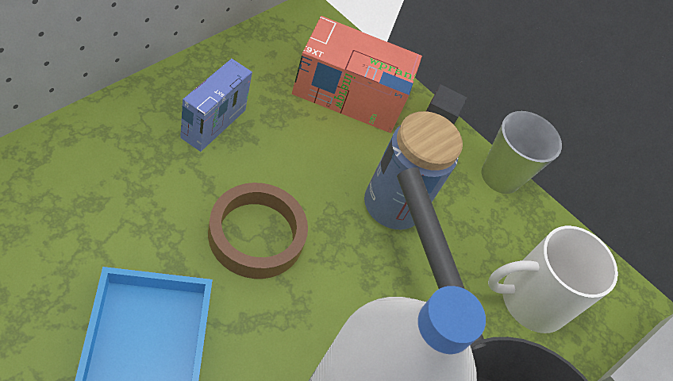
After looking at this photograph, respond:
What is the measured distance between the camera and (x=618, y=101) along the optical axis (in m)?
1.021

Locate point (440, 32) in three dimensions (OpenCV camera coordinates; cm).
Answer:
(19.1, -29.1, 120.2)

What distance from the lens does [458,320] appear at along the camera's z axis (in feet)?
1.048

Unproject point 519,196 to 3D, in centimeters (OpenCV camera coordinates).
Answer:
(22.1, 0.7, 78.8)

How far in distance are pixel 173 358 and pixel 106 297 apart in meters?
0.085

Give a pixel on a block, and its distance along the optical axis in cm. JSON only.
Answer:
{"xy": [447, 103], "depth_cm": 79.2}

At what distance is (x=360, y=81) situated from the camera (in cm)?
74.3

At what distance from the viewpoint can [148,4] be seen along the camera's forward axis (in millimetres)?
689

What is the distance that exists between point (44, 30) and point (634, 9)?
0.776 m

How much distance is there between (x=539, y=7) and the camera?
1.034 m

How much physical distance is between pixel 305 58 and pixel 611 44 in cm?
51.5

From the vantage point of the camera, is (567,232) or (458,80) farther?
(458,80)

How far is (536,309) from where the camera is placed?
66.0 centimetres

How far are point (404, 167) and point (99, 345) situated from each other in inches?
12.71

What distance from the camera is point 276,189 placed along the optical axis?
0.683 metres

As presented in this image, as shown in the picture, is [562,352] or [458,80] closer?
[562,352]

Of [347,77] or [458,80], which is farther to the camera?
[458,80]

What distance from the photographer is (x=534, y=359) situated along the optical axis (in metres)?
0.587
